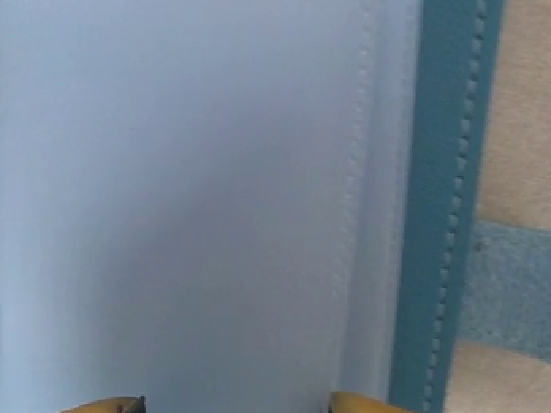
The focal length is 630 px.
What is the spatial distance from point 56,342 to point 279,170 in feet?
0.148

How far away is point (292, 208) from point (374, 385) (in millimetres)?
33

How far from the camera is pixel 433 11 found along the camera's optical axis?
0.295ft

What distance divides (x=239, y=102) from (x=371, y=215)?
26mm

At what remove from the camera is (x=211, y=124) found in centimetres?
8.9

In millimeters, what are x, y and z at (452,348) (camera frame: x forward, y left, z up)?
(103, -28, -23)

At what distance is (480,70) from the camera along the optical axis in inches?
3.74

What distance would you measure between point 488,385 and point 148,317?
62mm

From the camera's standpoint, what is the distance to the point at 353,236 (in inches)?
3.72

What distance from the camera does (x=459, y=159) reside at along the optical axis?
0.096m

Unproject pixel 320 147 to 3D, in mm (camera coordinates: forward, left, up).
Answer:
(90, -6, 8)

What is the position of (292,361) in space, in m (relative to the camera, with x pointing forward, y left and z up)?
(0.096, -0.002, -0.024)

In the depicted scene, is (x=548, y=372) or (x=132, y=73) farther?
(x=548, y=372)

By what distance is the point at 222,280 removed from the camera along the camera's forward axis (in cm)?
9.3

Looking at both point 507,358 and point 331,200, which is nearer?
point 331,200

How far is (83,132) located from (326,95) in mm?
35

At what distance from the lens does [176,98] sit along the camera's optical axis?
8.8cm

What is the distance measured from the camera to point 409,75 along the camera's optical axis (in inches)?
3.55

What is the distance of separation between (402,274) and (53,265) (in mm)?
54

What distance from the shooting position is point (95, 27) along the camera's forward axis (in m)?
0.086
